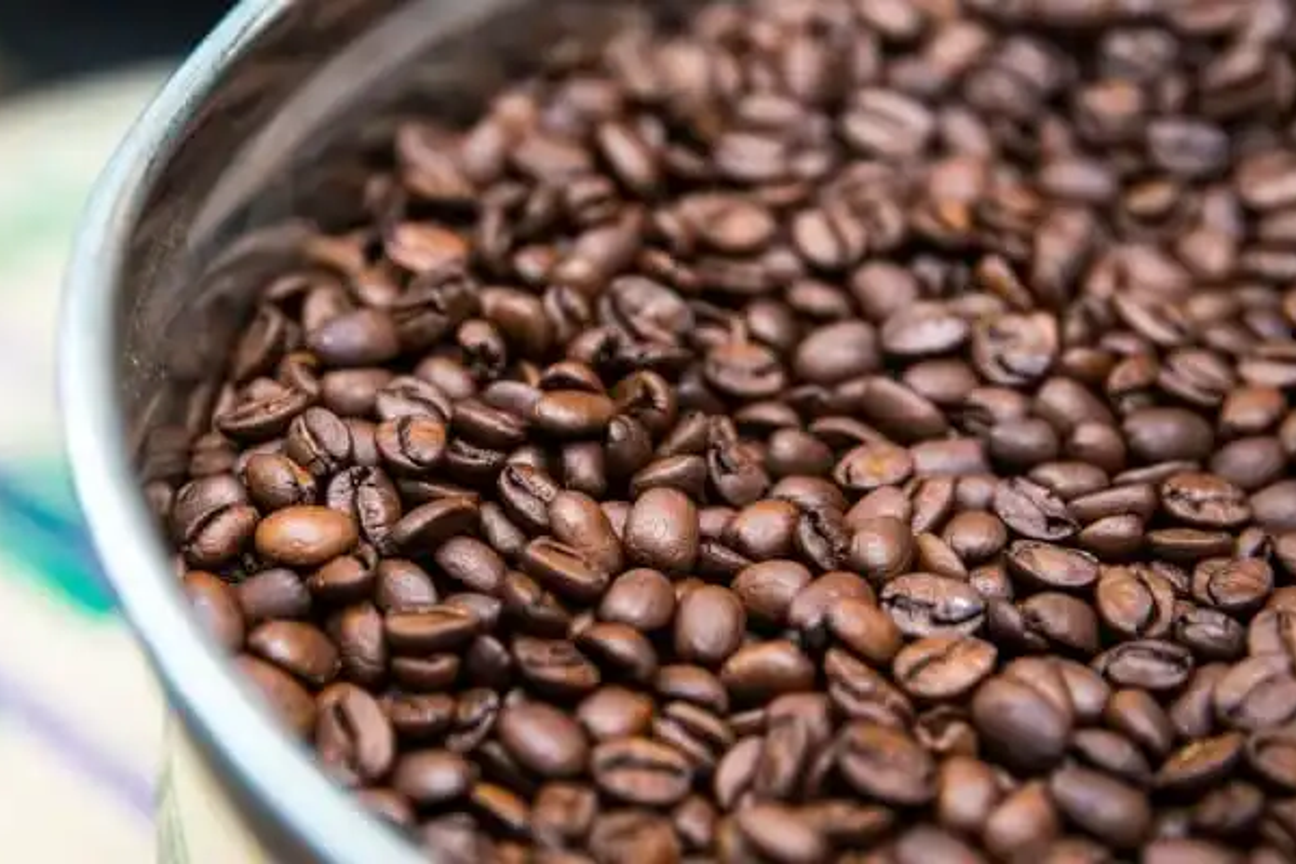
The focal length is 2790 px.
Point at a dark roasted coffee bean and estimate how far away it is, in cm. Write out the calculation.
Pixel: (1145, 664)
Opposite edges: (1091, 664), (1193, 666)
Apparent span = √((1193 − 1091)² + (666 − 664)²) = 102 px
True span ≈ 1.0 cm
Depth = focal length × true span / apparent span = 2790 × 1.0 / 102 = 27.4 cm
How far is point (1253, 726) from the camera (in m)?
0.281
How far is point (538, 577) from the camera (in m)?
0.292
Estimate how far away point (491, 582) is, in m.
0.292
